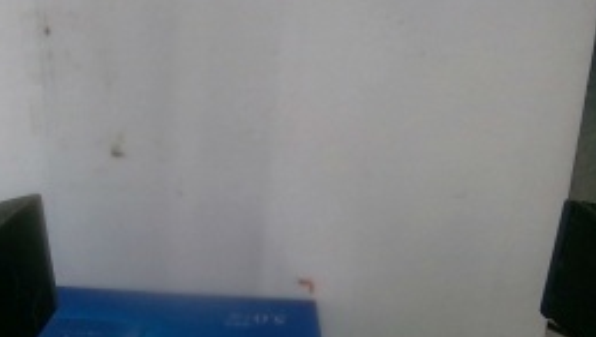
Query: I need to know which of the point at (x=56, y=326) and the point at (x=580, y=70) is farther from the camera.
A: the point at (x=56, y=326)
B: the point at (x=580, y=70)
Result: B
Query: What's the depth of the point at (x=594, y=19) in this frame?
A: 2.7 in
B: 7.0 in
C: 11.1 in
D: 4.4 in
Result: C
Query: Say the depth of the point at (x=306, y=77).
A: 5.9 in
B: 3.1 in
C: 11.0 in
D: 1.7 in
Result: C
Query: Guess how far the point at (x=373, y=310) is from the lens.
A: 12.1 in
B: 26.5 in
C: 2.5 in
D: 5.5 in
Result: A
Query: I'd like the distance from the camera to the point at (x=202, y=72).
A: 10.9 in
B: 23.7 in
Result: A
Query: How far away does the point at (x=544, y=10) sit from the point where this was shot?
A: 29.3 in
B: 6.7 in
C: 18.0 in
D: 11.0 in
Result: D
